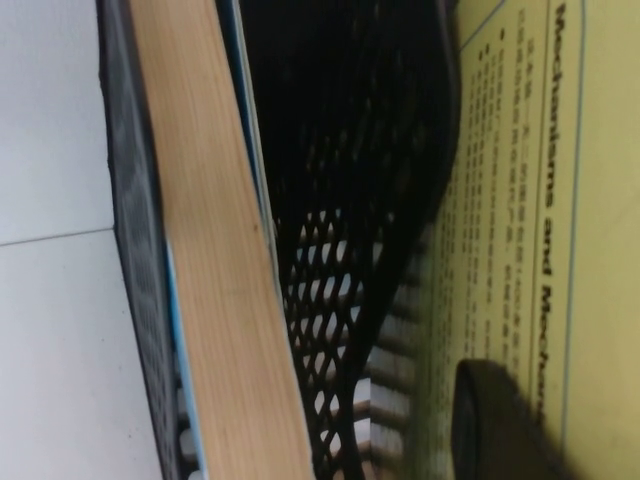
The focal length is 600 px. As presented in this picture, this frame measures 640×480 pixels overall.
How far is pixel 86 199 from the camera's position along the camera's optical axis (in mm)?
412

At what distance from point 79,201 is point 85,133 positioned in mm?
62

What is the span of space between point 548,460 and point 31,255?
401mm

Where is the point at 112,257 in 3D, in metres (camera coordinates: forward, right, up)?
(0.426, -0.143, -0.007)

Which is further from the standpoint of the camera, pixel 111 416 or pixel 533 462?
pixel 111 416

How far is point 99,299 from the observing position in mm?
414

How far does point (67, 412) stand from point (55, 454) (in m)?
0.025

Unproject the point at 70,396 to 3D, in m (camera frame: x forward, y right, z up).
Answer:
(0.387, -0.156, -0.095)

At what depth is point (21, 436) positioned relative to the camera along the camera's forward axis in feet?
1.216

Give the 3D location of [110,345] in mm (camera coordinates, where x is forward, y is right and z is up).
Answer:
(406, -137, -65)

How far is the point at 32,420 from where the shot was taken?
0.376 meters

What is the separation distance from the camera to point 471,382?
3.92 inches

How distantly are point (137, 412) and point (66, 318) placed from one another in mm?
78

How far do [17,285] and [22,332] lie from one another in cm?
3.2

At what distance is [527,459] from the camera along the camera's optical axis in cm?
7.7

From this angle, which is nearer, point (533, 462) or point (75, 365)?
point (533, 462)

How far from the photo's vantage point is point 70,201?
408mm

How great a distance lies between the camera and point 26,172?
14.55 inches

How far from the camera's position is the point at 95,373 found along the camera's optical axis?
0.397 m
